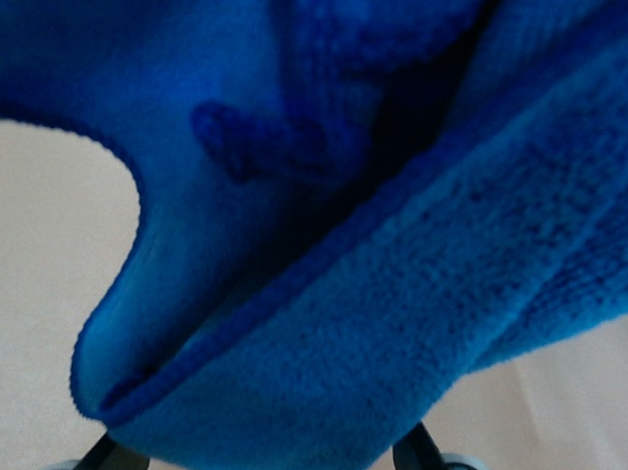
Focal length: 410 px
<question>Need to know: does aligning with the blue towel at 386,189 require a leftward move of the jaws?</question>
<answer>No.</answer>
